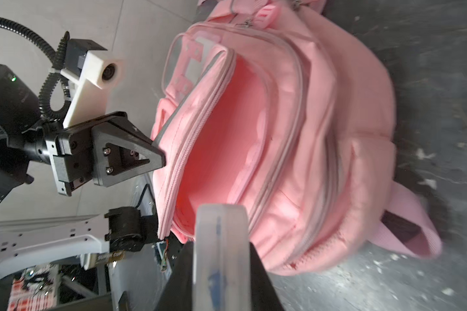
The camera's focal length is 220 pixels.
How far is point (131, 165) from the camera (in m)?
0.255
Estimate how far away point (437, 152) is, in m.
0.195
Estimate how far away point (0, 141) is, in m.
0.264
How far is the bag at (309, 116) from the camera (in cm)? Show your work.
True size ≈ 22.5 cm
Endpoints: (167, 161), (392, 91)
Apparent size = √((392 − 167)² + (161 − 91)²) = 236 px
Distance from the camera = focal length × true size / apparent size = 220 × 22.5 / 236 = 21.0 cm
